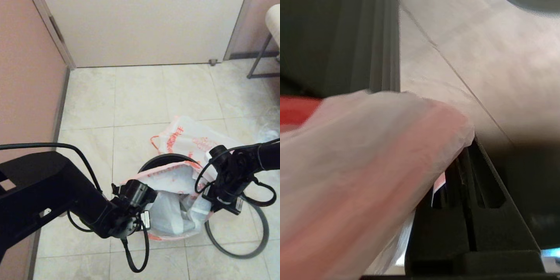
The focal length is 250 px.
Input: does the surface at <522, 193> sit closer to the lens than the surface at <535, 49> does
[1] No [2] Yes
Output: [1] No
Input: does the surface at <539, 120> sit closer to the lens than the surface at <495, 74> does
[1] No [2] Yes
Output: [1] No
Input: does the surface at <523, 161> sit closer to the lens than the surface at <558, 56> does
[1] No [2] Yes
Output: [1] No
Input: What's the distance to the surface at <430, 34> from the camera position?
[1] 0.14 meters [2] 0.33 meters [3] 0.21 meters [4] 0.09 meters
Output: [2] 0.33 meters
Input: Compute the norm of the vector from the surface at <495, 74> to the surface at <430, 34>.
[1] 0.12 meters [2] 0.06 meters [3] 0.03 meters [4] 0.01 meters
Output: [1] 0.12 meters
